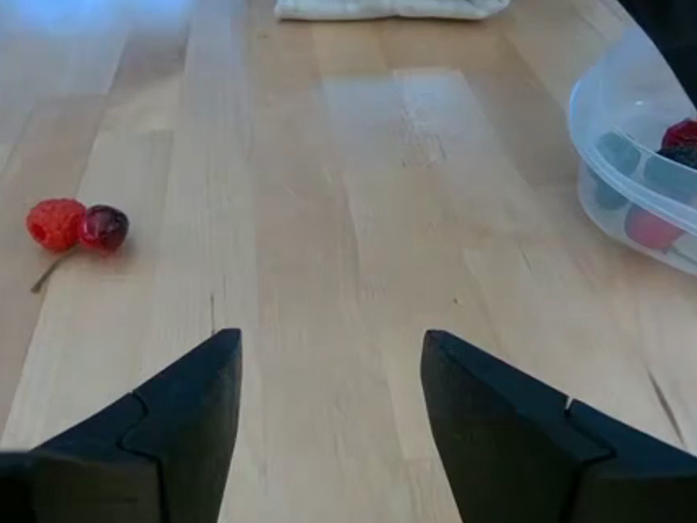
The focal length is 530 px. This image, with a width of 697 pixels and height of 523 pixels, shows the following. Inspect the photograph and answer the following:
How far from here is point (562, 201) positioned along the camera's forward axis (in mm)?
276

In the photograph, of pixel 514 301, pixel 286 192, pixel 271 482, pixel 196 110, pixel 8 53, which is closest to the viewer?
pixel 271 482

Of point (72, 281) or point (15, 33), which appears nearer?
point (72, 281)

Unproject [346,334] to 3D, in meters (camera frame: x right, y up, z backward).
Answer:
(-0.001, -0.029, -0.213)

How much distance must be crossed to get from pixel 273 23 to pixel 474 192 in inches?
8.97

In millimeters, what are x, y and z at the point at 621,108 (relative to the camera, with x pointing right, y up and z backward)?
(153, 87, -318)

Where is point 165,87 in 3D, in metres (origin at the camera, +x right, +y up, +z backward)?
(-0.120, 0.114, -0.333)

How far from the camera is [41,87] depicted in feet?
1.076

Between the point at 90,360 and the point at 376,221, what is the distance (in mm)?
141

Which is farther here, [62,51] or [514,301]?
[62,51]

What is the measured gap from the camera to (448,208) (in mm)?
267

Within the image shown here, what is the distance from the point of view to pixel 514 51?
0.385 m

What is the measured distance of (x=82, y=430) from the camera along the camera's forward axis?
0.202ft

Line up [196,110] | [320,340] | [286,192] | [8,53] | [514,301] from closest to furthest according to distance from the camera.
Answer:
[320,340] < [514,301] < [286,192] < [196,110] < [8,53]

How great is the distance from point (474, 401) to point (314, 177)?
20.7 centimetres

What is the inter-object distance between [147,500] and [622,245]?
25.2 centimetres

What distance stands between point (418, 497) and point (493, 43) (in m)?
0.329

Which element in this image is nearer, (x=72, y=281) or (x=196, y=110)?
(x=72, y=281)

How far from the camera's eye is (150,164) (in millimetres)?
278

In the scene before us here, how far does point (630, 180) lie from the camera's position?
227 millimetres

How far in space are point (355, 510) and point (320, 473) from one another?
0.016 metres

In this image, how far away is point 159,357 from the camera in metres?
0.199

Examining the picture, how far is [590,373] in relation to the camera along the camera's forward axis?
0.209 meters
